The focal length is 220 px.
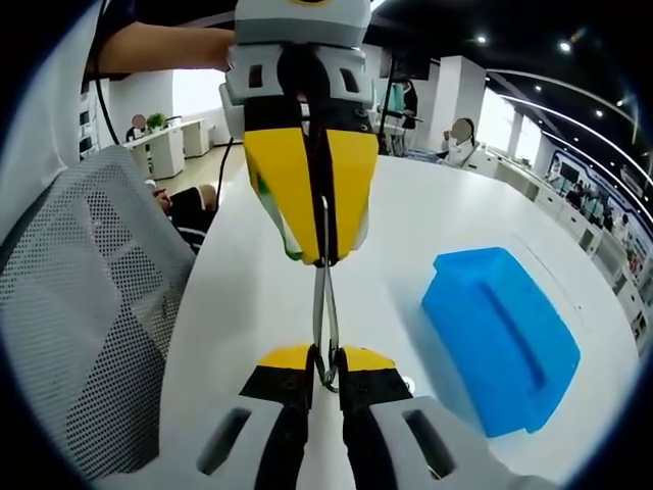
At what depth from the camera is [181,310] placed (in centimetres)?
15.3

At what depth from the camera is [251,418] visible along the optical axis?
0.144ft

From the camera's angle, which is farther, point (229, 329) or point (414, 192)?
point (414, 192)

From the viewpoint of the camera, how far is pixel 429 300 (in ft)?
0.572

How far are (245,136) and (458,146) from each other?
2237 mm

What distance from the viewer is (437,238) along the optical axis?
0.282m

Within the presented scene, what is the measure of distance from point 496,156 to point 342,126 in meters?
3.429

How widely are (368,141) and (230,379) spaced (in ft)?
0.529

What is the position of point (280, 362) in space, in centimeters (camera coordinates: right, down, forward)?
(-2.1, 4.9, 8.3)

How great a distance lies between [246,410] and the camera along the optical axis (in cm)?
4.8

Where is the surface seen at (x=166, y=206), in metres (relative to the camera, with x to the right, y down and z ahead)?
(-0.567, -0.148, 0.591)

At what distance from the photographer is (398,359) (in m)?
0.143

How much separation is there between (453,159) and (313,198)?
7.052ft

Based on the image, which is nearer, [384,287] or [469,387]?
[469,387]

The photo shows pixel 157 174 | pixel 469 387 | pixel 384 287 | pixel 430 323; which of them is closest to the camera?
pixel 469 387

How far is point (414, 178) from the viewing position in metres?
0.499

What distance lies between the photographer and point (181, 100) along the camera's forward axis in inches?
109.19

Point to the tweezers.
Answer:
(324, 307)
